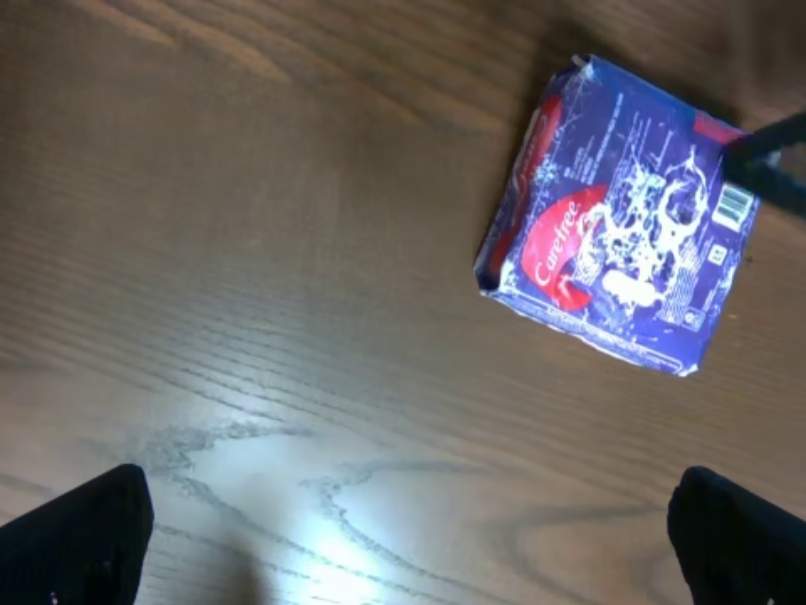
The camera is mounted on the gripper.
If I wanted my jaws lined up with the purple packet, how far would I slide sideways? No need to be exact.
4 inches right.

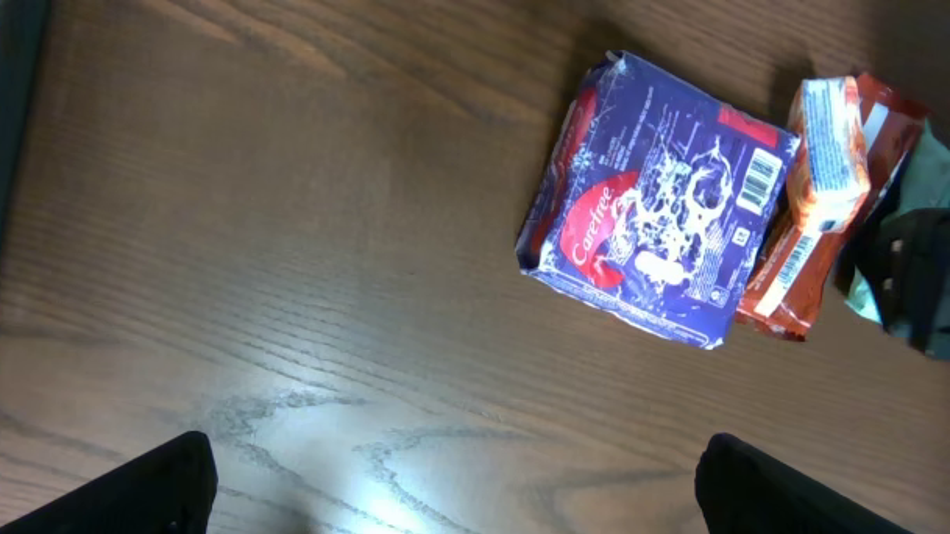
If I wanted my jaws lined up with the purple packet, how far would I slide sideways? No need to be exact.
4 inches right.

